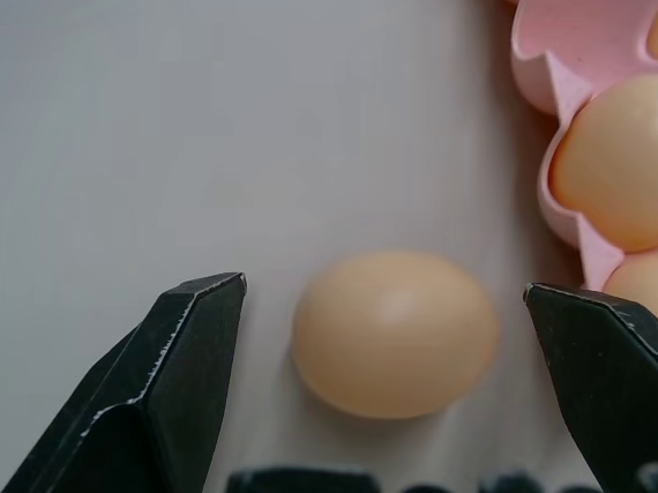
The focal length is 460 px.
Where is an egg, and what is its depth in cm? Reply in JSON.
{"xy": [397, 327], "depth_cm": 8.9}
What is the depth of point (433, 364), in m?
0.090
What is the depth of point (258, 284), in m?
0.116
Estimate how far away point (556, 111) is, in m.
0.117
